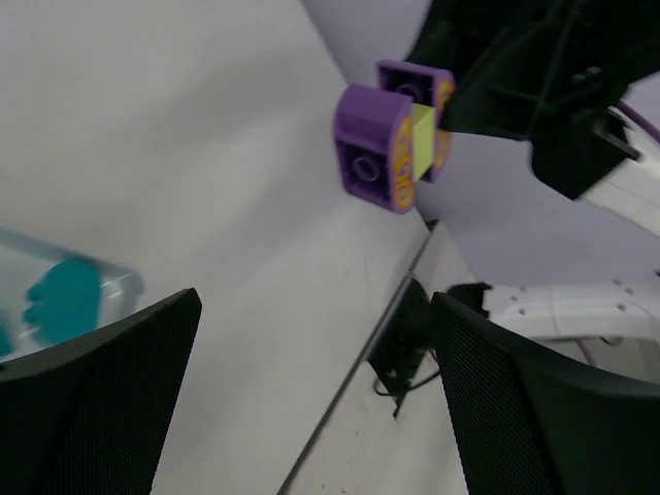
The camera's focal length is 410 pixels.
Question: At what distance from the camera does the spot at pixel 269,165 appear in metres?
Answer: Roughly 0.517 m

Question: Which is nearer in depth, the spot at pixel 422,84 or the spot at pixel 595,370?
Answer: The spot at pixel 595,370

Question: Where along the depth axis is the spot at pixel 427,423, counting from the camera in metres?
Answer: Roughly 0.641 m

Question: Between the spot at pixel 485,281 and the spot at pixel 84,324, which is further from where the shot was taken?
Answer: The spot at pixel 485,281

